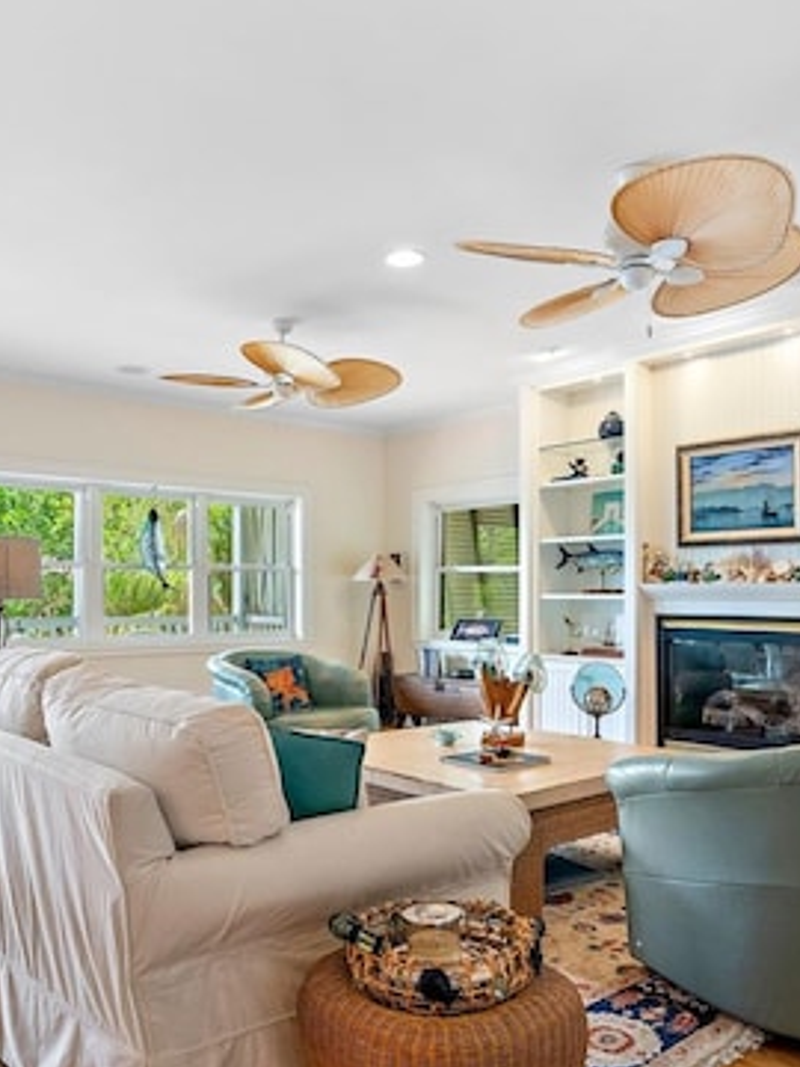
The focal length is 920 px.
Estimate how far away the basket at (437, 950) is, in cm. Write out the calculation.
Opposite edges: (329, 929), (544, 929)
Real size ≈ 38.9 cm
Size in pixels = 544 - 329 = 215 px
Distance from the camera = focal length · real size / size in pixels = 920 · 38.9 / 215 = 166.5 cm
